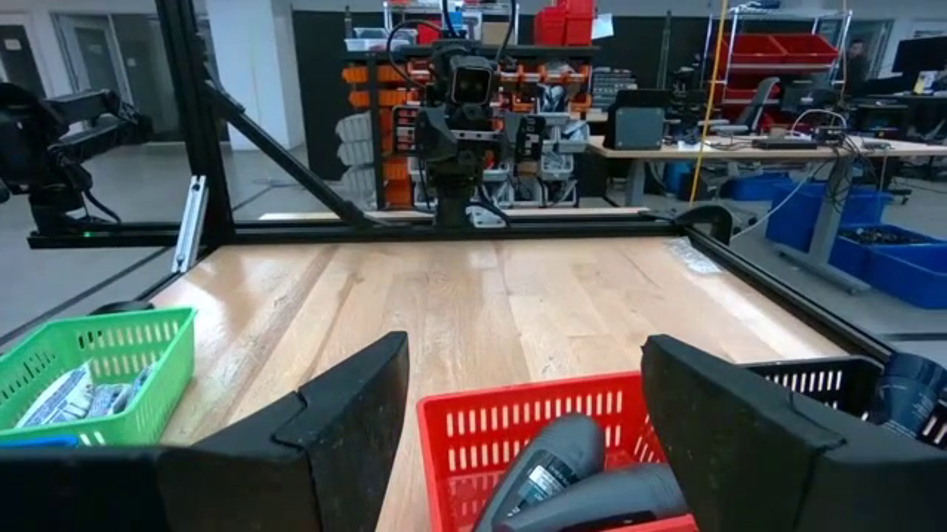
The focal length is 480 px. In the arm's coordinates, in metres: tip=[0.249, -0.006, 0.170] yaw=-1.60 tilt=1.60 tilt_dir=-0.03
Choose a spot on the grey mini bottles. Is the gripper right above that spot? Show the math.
Grey mini bottles: pixel (560, 454)
Where the gripper would land: below the image
Gap right in the image ~ 0.033 m
Gap up in the image ~ 0.112 m
Image right, in the arm's axes = (cos(yaw), sin(yaw)) = (cos(-1.60), sin(-1.60)) = (-0.029, -1.000)
Image up, in the arm's axes = (-sin(yaw), cos(yaw)) = (1.000, -0.029)
Move = gap right * image right + gap up * image up = 0.033 * (-0.029, -1.000) + 0.112 * (1.000, -0.029) = (0.111, -0.036) m
Goal = tip + move = (0.249, -0.006) + (0.111, -0.036) = (0.360, -0.042) m
Length of the move = sqrt(0.111**2 + (-0.036)**2) = 0.117 m
Lined up (within 0.02 m)? 0.117 >= 0.02, so no
